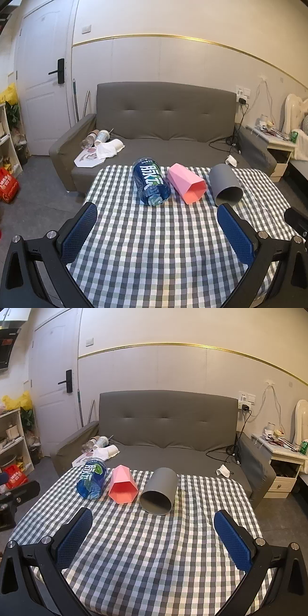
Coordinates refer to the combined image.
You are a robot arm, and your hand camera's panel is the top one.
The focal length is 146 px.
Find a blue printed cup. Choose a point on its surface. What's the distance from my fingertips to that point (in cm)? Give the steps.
Where the fingertips would meet: at (156, 200), depth ≈ 13.1 cm
Blue printed cup: at (151, 183), depth ≈ 29.0 cm
Ahead = object depth - fingertip depth = 29.0 - 13.1 = 15.9 cm
Right of the fingertips ≈ -1.2 cm
Down from the fingertips ≈ 0.7 cm
Distance = √(ahead² + right² + down²) = √(15.9² + (-1.2)² + 0.7²) = 16.0 cm
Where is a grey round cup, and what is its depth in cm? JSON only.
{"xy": [225, 184], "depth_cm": 29.1}
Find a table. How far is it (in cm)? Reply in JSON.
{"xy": [162, 249], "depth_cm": 23.0}
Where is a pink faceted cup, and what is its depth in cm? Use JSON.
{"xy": [186, 185], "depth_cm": 30.8}
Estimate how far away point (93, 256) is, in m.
0.200
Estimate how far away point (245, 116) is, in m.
1.194
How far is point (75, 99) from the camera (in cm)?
97.1
